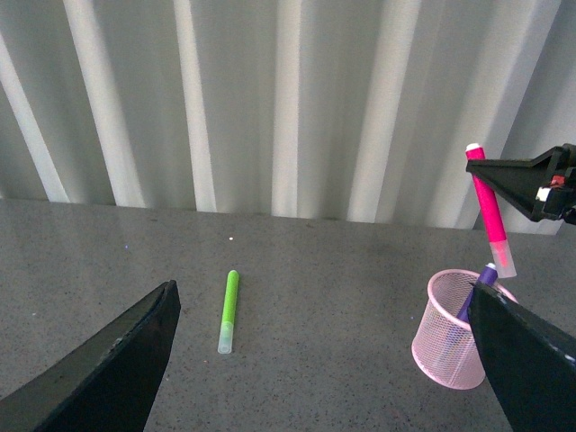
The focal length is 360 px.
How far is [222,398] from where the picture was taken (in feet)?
1.189

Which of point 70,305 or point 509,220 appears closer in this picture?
point 70,305

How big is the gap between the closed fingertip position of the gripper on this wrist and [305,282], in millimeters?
428

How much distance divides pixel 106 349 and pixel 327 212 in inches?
25.27

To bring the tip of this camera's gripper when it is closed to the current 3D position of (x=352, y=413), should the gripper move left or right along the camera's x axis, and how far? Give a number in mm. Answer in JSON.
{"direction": "right", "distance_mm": 55}

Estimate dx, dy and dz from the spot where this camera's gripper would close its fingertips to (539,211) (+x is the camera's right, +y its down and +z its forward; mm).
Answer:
(175, -28, 158)

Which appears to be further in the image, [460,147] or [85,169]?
[85,169]

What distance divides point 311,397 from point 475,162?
0.276m

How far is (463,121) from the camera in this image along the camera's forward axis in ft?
1.940

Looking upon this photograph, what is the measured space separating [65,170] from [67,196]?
53 mm

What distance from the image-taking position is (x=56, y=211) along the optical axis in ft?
2.185

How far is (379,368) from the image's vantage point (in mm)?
402

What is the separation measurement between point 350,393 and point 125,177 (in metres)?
0.520

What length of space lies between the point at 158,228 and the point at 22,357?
0.283m

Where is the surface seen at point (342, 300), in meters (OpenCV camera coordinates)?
(0.075, 0.109, 0.496)

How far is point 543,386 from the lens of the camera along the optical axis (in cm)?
7.4

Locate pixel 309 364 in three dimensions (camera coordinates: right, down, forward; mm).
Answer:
(24, 161, 402)

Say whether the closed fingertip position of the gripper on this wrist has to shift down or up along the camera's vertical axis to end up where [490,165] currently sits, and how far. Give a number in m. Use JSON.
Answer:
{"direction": "up", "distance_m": 0.068}

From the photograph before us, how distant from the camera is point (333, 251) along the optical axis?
59.3 centimetres

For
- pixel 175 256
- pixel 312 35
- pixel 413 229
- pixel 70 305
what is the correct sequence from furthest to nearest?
pixel 413 229
pixel 175 256
pixel 312 35
pixel 70 305

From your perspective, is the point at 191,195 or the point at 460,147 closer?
the point at 460,147

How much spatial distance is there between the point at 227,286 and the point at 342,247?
0.214 meters

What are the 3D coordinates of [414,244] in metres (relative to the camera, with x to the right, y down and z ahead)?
(0.220, 0.040, 0.624)

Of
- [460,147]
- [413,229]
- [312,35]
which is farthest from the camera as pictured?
[413,229]

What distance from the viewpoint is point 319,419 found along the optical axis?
1.140ft

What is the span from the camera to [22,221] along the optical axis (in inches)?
24.90

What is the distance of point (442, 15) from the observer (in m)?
0.505
